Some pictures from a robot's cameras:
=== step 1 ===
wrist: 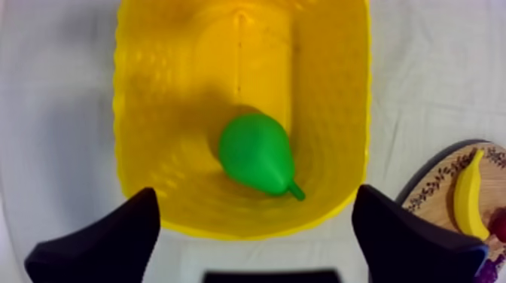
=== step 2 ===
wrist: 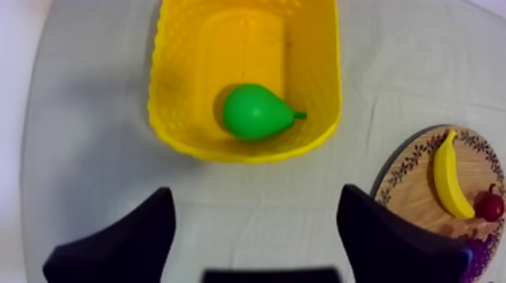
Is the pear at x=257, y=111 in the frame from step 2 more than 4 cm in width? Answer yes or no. Yes
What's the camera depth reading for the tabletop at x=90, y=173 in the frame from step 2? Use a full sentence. The tabletop at x=90, y=173 in the frame from step 2 lies at roughly 37.1 cm from the camera.
